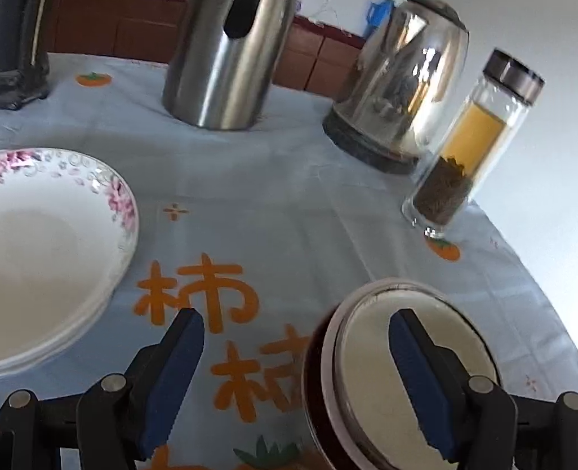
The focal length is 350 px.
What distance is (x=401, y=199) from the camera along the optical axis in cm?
41.1

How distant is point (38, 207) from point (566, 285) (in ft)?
5.713

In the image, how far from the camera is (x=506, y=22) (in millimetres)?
1448

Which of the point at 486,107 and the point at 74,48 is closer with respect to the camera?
the point at 486,107

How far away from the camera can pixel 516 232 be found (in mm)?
1471

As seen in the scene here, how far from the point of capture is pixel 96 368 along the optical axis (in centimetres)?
15.8

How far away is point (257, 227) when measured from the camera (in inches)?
11.20

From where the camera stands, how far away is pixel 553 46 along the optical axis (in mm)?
1184

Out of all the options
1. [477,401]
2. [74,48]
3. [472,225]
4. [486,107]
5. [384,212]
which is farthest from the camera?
[74,48]

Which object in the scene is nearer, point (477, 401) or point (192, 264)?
point (477, 401)

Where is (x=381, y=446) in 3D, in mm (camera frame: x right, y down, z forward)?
(35, 81, 111)

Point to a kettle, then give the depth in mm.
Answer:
(404, 89), 408 mm

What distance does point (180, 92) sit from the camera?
1.183 feet

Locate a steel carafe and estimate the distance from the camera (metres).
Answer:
[235, 22], 0.272 metres

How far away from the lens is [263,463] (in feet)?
0.500

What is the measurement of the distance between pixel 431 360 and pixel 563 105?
181.1 centimetres

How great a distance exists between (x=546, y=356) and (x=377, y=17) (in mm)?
2469

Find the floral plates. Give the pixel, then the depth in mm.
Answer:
[4,258], 170 mm

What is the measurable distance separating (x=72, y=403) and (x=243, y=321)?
0.149 metres

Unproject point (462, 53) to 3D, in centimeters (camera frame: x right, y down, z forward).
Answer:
(23.5, -24.4, 38.0)
